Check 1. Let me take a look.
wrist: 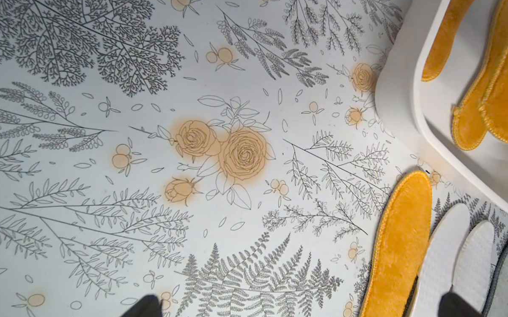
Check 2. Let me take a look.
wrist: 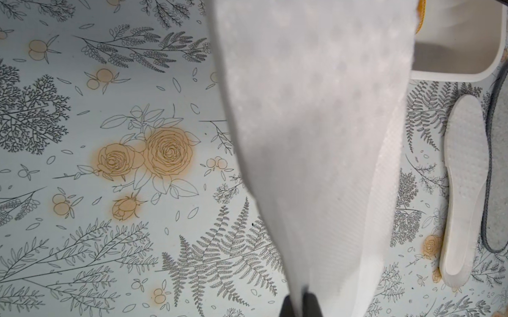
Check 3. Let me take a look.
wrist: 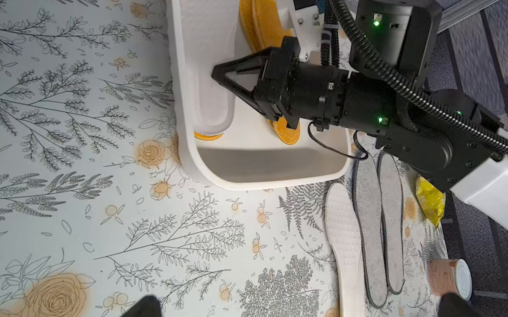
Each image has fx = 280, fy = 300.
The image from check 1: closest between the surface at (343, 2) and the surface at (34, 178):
The surface at (34, 178).
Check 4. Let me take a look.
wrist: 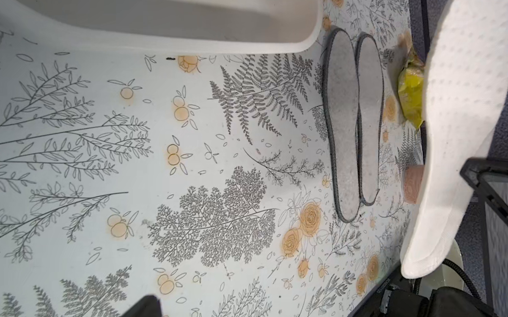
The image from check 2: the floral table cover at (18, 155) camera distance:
9.9 inches.
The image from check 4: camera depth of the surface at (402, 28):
20.9 inches.
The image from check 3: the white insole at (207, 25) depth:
14.0 inches.
